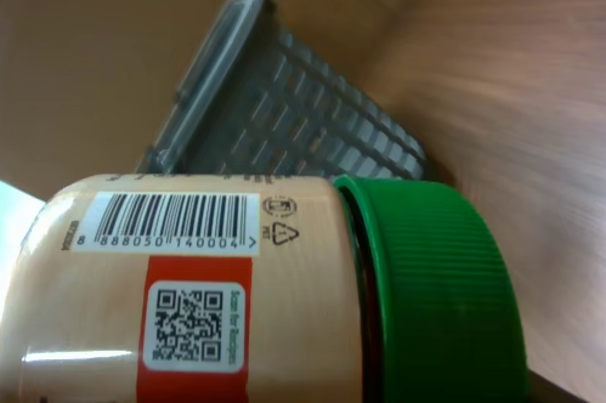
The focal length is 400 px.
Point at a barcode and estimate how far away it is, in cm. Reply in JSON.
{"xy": [136, 221], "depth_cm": 7.2}
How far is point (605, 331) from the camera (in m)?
0.252
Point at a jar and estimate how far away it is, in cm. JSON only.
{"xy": [213, 288], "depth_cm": 6.4}
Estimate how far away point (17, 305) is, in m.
0.064
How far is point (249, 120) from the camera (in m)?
0.344
